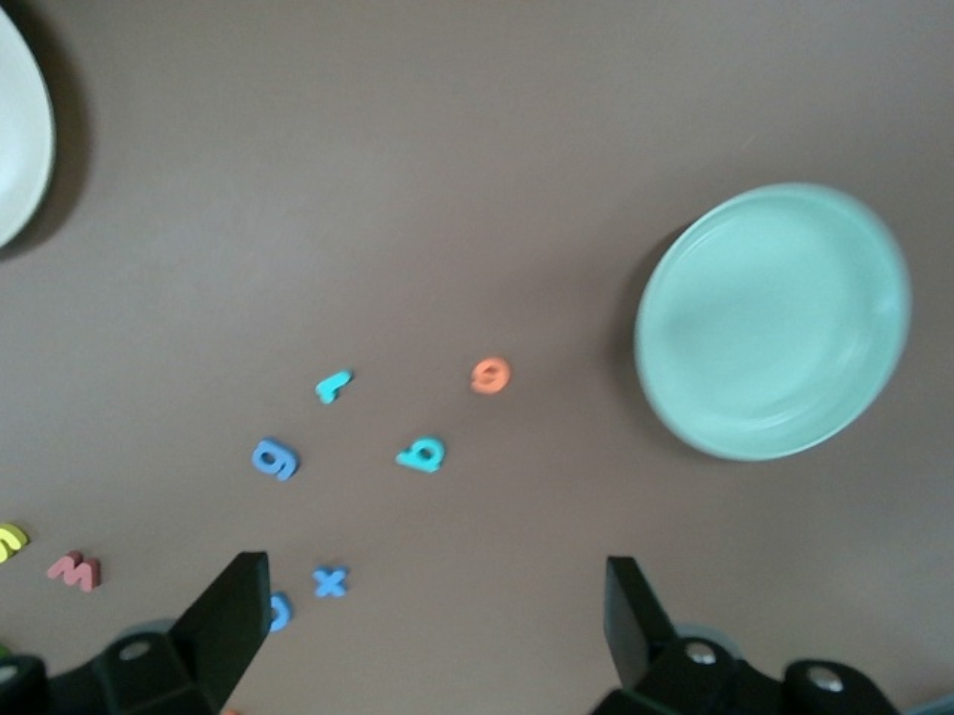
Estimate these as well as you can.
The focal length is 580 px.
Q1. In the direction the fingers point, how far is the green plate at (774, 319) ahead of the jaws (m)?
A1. 0.274 meters.

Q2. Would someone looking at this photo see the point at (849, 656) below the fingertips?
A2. Yes.

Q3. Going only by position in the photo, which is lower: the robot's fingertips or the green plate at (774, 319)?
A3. The robot's fingertips.

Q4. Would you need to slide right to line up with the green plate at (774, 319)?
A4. Yes

